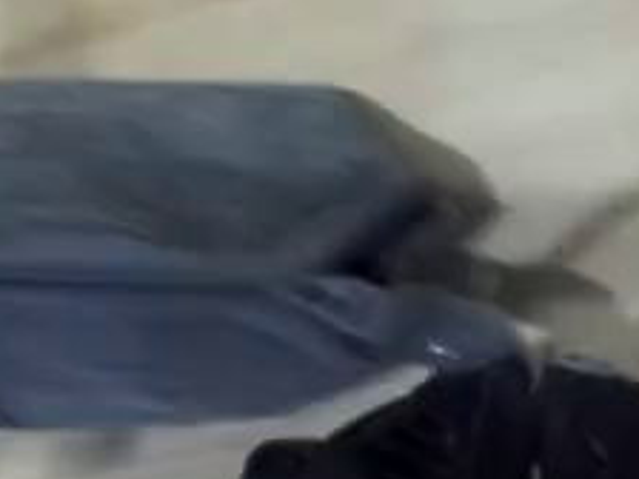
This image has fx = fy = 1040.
shallower of pixel x=155, y=286 and pixel x=554, y=280 - pixel x=155, y=286
depth of pixel x=509, y=38 - 276 millimetres
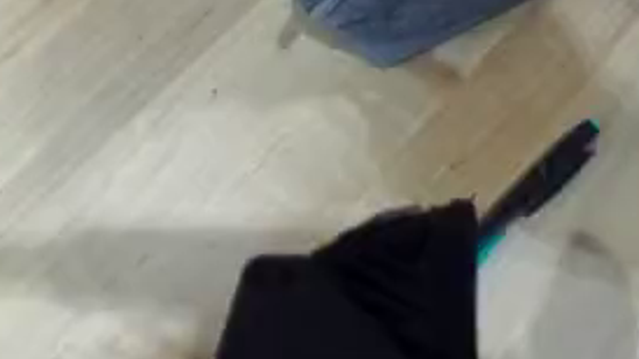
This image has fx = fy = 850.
depth of pixel x=1, y=162 - 363 millimetres
